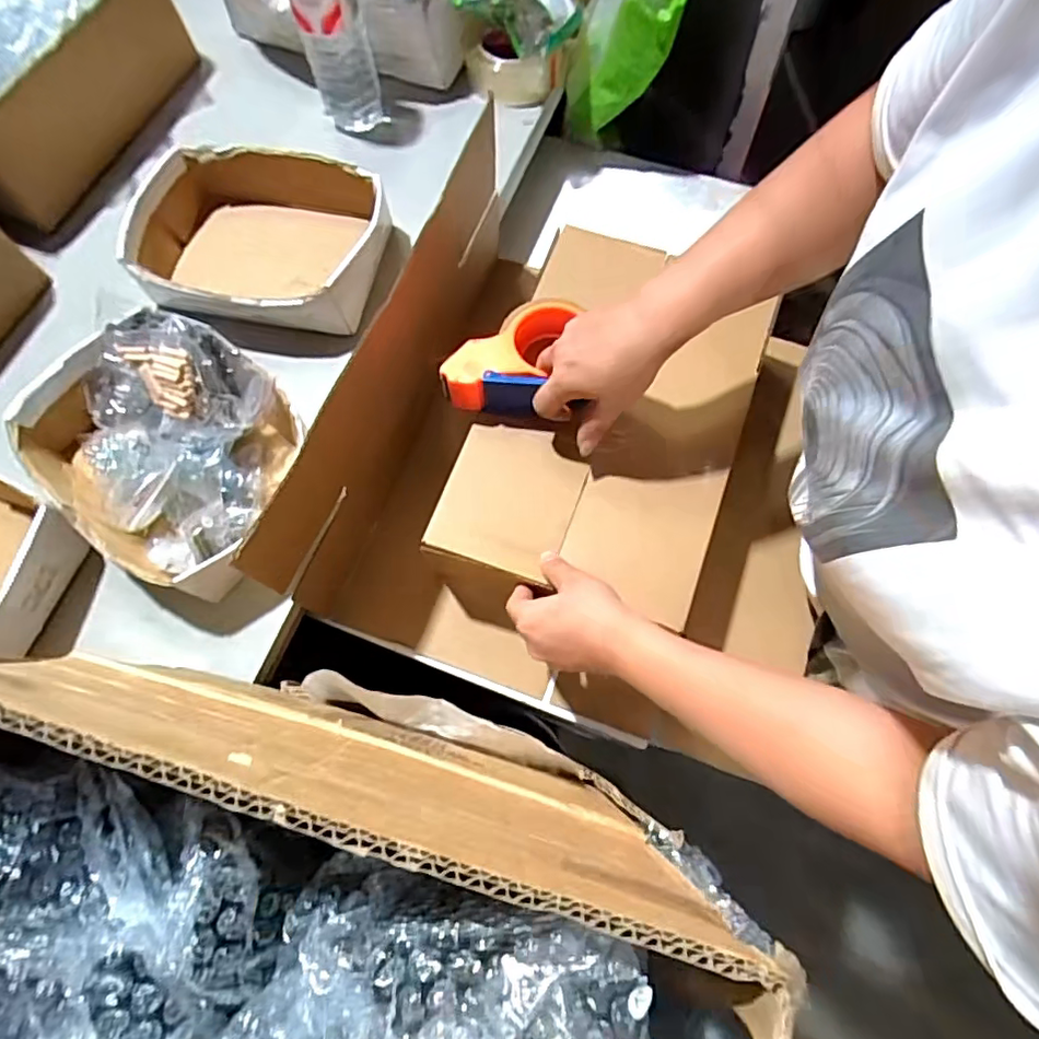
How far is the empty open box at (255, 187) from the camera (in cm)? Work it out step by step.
Edges: (125, 213), (384, 255)
Actual span ~ 27.2 cm
Apparent span = sqrt((384 - 125)**2 + (255 - 213)**2) = 262 px
Focal length ~ 620 px
Depth = focal length * actual span / apparent span = 620 * 27.2 / 262 = 64.4 cm
